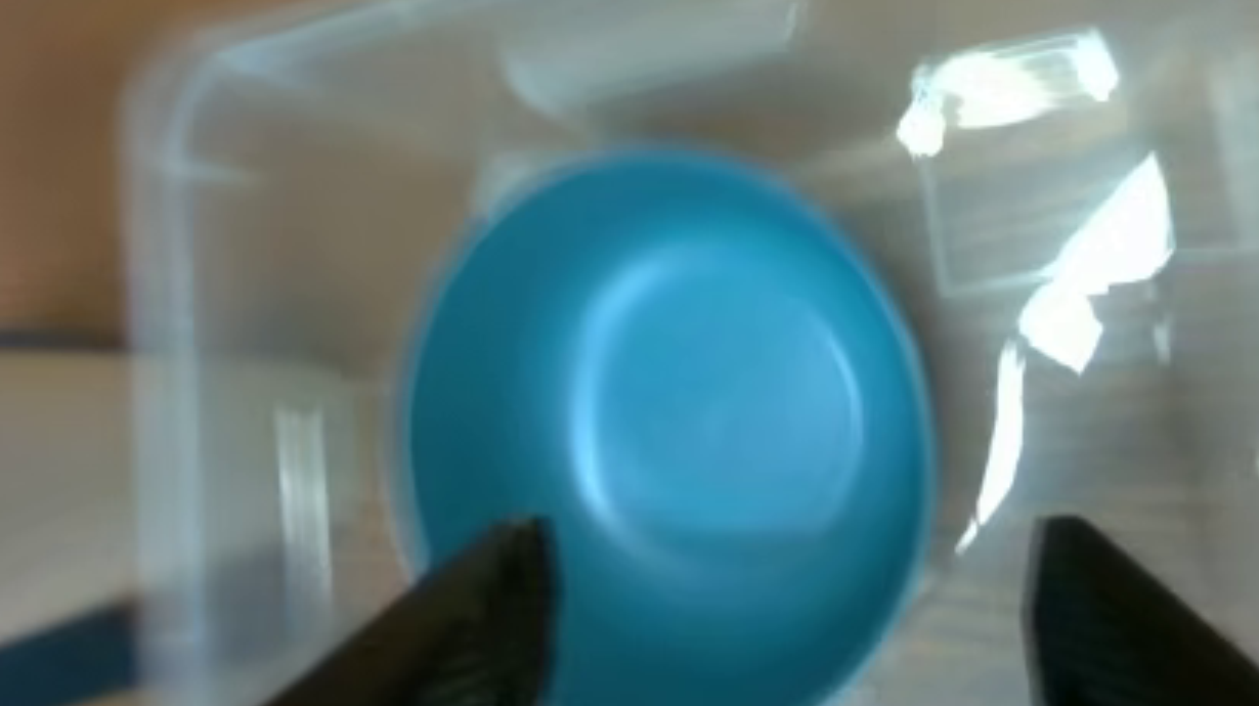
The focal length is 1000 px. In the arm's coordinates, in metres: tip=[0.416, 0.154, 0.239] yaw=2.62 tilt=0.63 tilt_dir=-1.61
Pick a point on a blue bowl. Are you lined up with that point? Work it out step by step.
Blue bowl: pixel (670, 385)
Spot straight below the gripper: (1014, 404)
Offset right in the picture: about -0.112 m
Offset up in the picture: about 0.004 m
Picture right, in the arm's axes = (cos(yaw), sin(yaw)) = (cos(2.62), sin(2.62)) = (-0.867, 0.498)
Picture up, in the arm's axes = (-sin(yaw), cos(yaw)) = (-0.498, -0.867)
Move = offset right * picture right + offset up * picture up = -0.112 * (-0.867, 0.498) + 0.004 * (-0.498, -0.867) = (0.095, -0.059) m
Goal = tip + move = (0.416, 0.154) + (0.095, -0.059) = (0.511, 0.095) m
Distance to move = sqrt(0.095^2 + (-0.059)^2) = 0.112 m
Lined up (within 0.02 m)? 0.112 >= 0.02, so no
